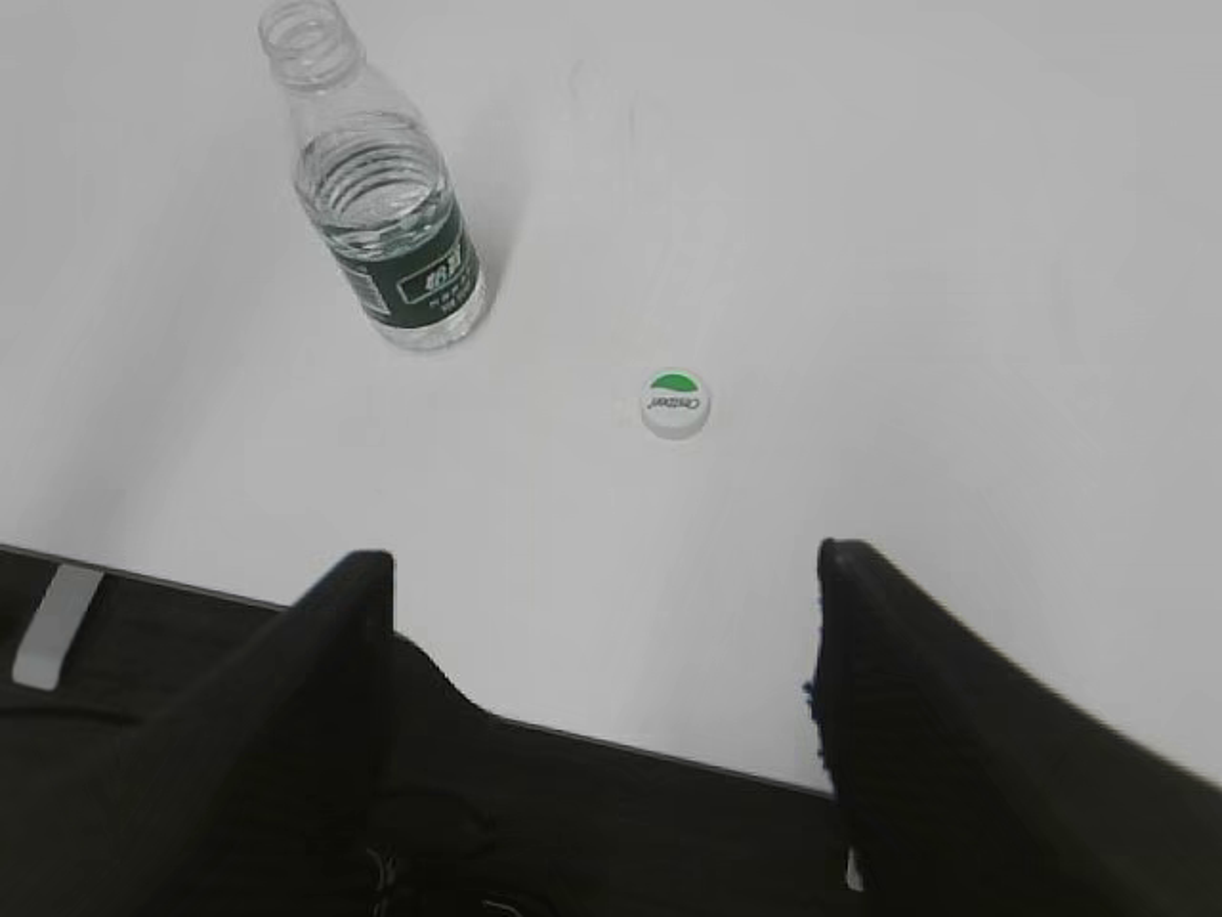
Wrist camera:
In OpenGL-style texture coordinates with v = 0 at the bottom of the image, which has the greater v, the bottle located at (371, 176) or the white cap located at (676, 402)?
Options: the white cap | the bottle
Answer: the bottle
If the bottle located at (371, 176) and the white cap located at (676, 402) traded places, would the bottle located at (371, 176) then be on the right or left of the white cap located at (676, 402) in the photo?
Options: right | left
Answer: right
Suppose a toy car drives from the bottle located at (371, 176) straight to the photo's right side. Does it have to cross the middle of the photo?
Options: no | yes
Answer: yes
